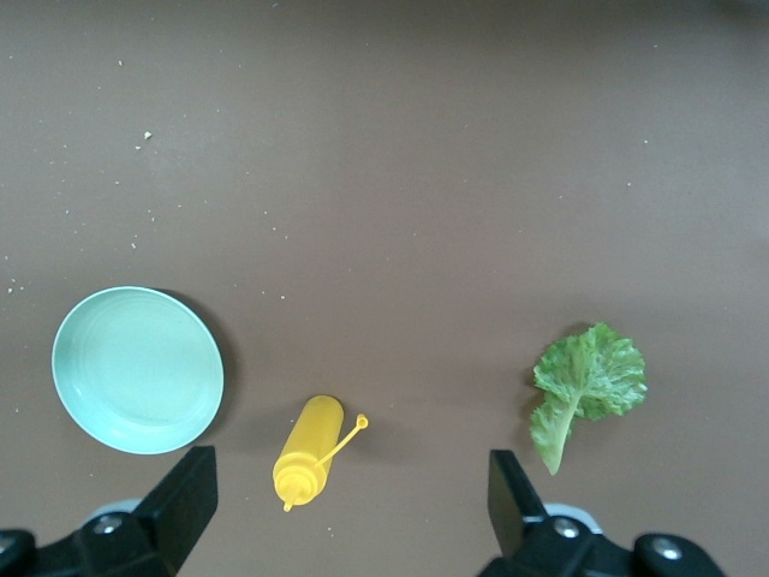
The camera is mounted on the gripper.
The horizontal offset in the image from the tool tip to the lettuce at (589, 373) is 236 mm right.
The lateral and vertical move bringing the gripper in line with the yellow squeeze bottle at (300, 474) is 62 mm left and 125 mm down.
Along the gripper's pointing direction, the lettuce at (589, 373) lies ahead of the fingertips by 337 mm.
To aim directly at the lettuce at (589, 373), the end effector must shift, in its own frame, down.
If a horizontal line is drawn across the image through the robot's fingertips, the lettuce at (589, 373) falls above it.
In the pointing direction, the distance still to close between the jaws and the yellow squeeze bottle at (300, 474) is 223 mm.
